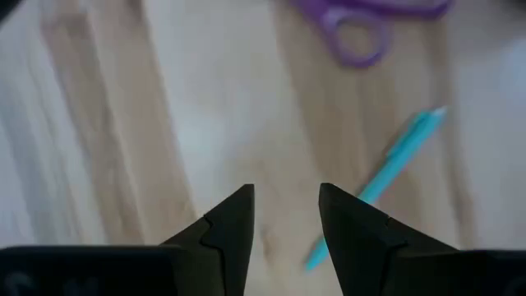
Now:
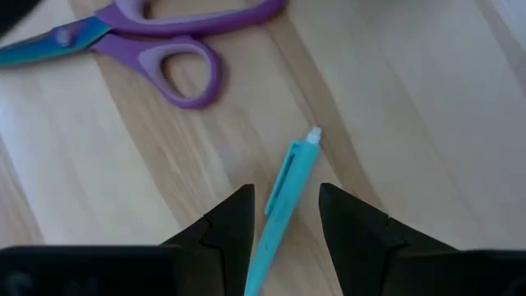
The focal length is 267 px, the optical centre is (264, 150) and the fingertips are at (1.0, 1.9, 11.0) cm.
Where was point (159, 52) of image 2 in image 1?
[340, 15]
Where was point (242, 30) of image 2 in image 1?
[406, 21]
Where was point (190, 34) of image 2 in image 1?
[371, 10]
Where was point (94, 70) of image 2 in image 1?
[269, 11]
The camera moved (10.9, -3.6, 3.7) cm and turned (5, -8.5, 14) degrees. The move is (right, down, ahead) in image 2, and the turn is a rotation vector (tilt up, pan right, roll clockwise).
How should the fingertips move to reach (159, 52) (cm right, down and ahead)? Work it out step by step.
Same point in image 1: (340, 15)
Lens distortion: small
Corrected for the turn = (340, 15) rotated by (-5, 8.5, -14) degrees = (347, 19)
Shift in x = 347 - 159 = 188 px
Pixels from centre = 347 - 264 = 83 px
Depth = (focal length * move right - pixels from centre * move ahead) / shift = (267 * 10.9 - 83 * 3.7) / 188 = (2910.3 - 307.1) / 188 = 2603.2 / 188 = 13.8 cm
Right of the camera = (x - centre x) * depth / focal length = (159 - 264) * 13.8 / 267 = -5.4 cm
Down from the camera = (y - centre y) * depth / focal length = (52 - 150) * 13.8 / 267 = -5.1 cm
From the fingertips = (right, down, depth) - fingertips = (-5.4, -5.1, 13.8) - (1.0, 1.9, 11.0) = (-6.4, -7.0, 2.8) cm
Between the fingers? no
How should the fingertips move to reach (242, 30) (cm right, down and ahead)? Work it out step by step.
Same point in image 1: (406, 21)
Lens distortion: small
Corrected for the turn = (406, 21) rotated by (-5, 8.5, -14) degrees = (417, 3)
Shift in x = 417 - 242 = 175 px
Pixels from centre = 417 - 264 = 153 px
Depth = (focal length * move right - pixels from centre * move ahead) / shift = (267 * 10.9 - 153 * 3.7) / 175 = (2910.3 - 566.1) / 175 = 2344.2 / 175 = 13.4 cm
Right of the camera = (x - centre x) * depth / focal length = (242 - 264) * 13.4 / 267 = -1.1 cm
Down from the camera = (y - centre y) * depth / focal length = (30 - 150) * 13.4 / 267 = -6.0 cm
From the fingertips = (right, down, depth) - fingertips = (-1.1, -6.0, 13.4) - (1.0, 1.9, 11.0) = (-2.1, -7.9, 2.4) cm
Between the fingers? no
